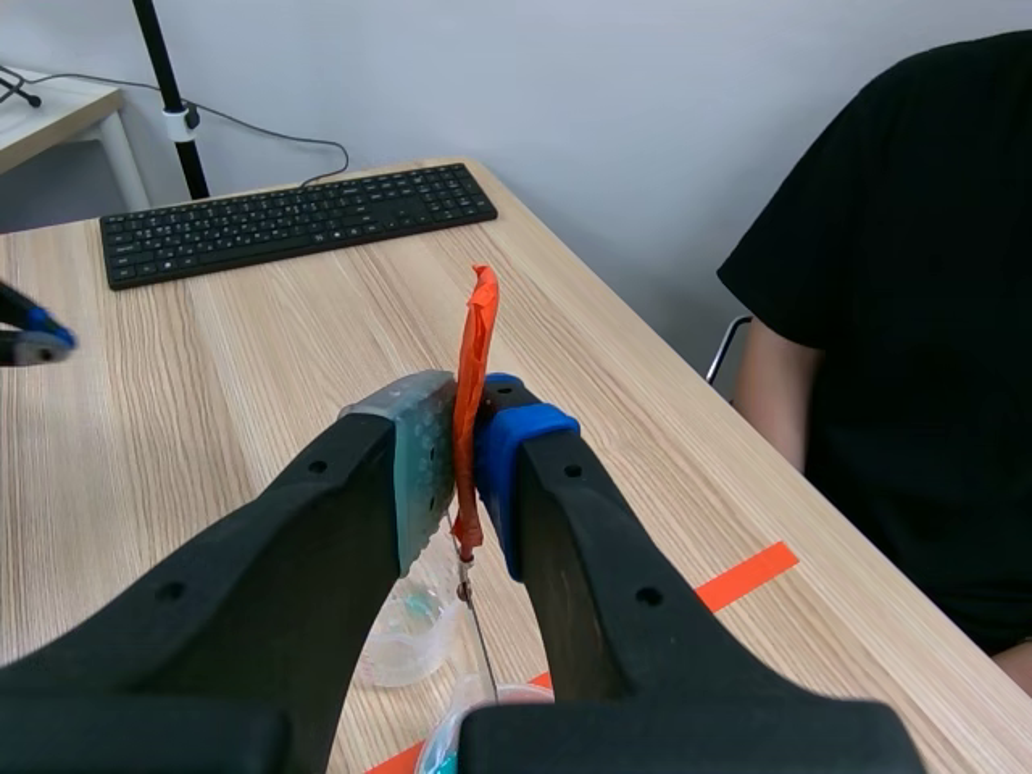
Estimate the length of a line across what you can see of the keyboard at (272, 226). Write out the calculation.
Actual span ≈ 41.2 cm
Opposite edges: (103, 254), (482, 192)
Span in pixels = √((482 - 103)² + (254 - 192)²) = 384 px
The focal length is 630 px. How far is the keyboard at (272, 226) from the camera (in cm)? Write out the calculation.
Distance from the camera = focal length × actual span / span in pixels = 630 × 41.2 / 384 = 67.6 cm
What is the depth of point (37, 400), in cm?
51.0
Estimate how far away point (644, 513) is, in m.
0.488
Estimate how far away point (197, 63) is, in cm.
83.8
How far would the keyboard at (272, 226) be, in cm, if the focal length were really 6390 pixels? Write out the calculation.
Distance from the camera = focal length × actual span / span in pixels = 6390 × 41.2 / 384 = 685.6 cm
